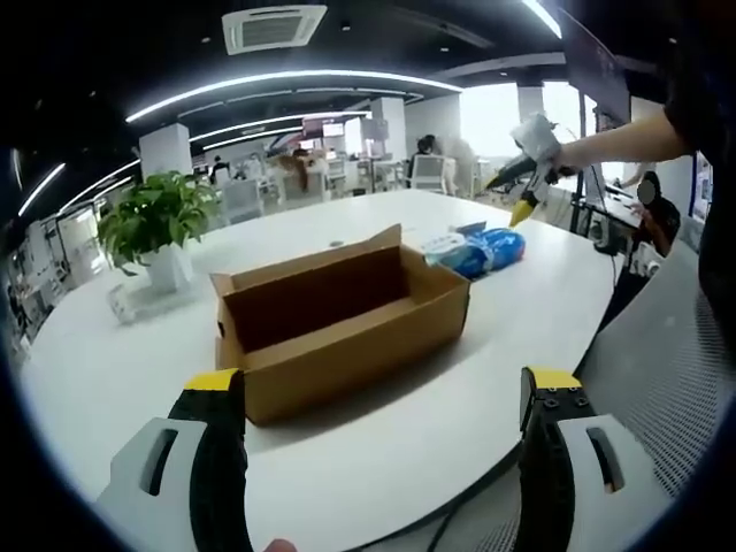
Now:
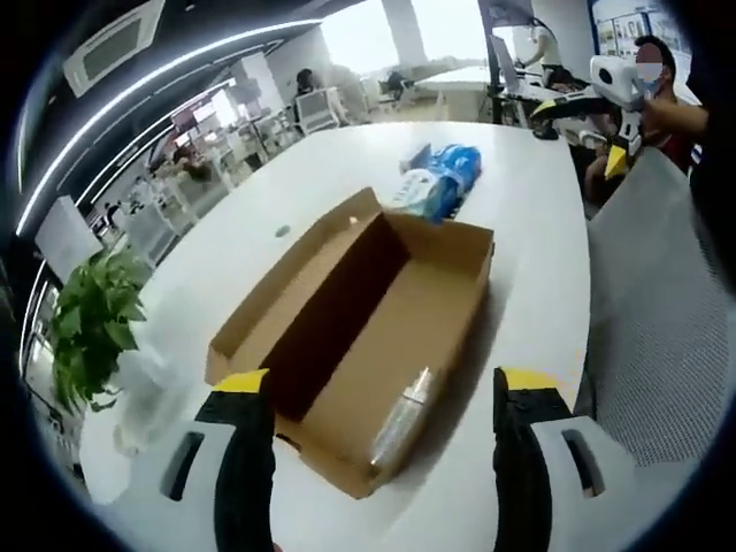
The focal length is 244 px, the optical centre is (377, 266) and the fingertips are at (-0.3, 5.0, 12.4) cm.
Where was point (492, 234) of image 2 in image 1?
[468, 282]
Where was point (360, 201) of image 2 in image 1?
[390, 234]
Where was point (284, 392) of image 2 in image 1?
[248, 327]
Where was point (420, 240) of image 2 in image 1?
[423, 286]
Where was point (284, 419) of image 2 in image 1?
[238, 343]
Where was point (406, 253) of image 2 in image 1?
[406, 290]
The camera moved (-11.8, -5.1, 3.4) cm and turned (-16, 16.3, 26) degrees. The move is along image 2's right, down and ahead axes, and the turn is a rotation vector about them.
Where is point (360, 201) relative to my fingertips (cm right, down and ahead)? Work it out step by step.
In image 1: (390, 234)
Lens distortion: small
Without the rotation = (390, 234) rotated by (16, -16.3, -26) degrees = (286, 174)
Disparity in x = 286 - 360 = -74 px
Pixels from centre = 286 - 377 = -91 px
Depth = (focal length * move right - pixels from centre * move ahead) / disparity = (244 * (-11.8) - (-91) * 3.4) / (-74) = (-2879.2 - (-309.4)) / (-74) = -2569.8 / (-74) = 34.7 cm
Right of the camera: about -2.4 cm
Down from the camera: about -9.5 cm
Offset = (right, down, depth) - fingertips = (-2.4, -9.5, 34.7) - (-0.3, 5.0, 12.4) = (-2.1, -14.5, 22.3) cm
Would the fingertips close on that exact spot? no
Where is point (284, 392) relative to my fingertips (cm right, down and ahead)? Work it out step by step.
In image 1: (248, 327)
Lens distortion: large, but it mostly cancels out here
Without the rotation = (248, 327) rotated by (16, -16.3, -26) degrees = (190, 337)
Disparity in x = 190 - 284 = -94 px
Pixels from centre = 190 - 377 = -187 px
Depth = (focal length * move right - pixels from centre * move ahead) / disparity = (244 * (-11.8) - (-187) * 3.4) / (-94) = (-2879.2 - (-635.8)) / (-94) = -2243.4 / (-94) = 23.9 cm
Right of the camera: about -10.6 cm
Down from the camera: about 14.6 cm
Offset = (right, down, depth) - fingertips = (-10.6, 14.6, 23.9) - (-0.3, 5.0, 12.4) = (-10.3, 9.6, 11.5) cm
Would the fingertips close on that exact spot? no
